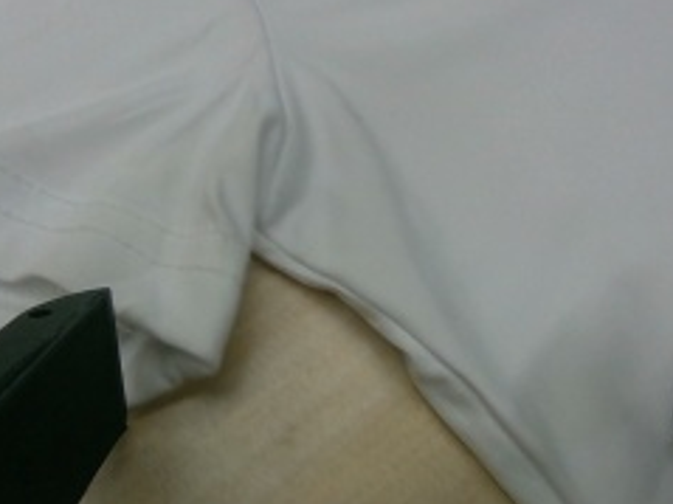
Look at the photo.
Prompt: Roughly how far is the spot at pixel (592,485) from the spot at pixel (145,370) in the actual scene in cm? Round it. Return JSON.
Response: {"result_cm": 8}

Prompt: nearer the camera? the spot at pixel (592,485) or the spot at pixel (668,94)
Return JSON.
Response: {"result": "spot at pixel (592,485)"}

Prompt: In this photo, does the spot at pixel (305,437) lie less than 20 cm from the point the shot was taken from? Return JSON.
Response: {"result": true}

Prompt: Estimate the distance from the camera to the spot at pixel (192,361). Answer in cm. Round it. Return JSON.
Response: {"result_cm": 11}

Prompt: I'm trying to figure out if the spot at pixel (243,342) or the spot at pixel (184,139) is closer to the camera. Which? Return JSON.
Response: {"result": "spot at pixel (243,342)"}

